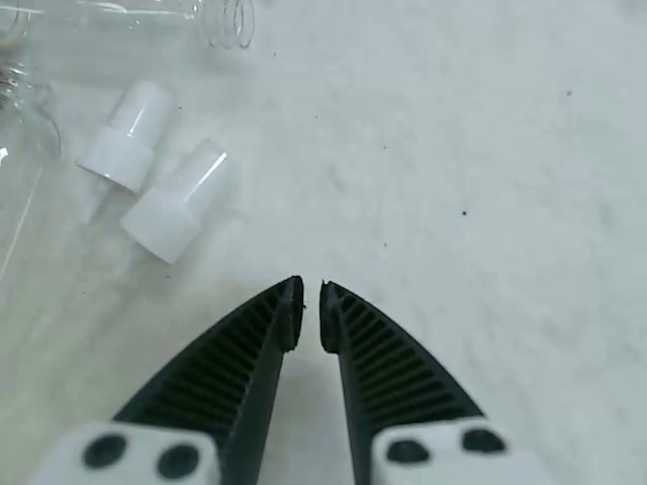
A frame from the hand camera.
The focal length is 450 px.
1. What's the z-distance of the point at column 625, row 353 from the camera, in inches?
I'd say 5.5 in.
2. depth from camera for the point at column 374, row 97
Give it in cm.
Around 17.1 cm.
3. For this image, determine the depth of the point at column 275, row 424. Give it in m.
0.152 m or so.
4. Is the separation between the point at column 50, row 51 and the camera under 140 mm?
no
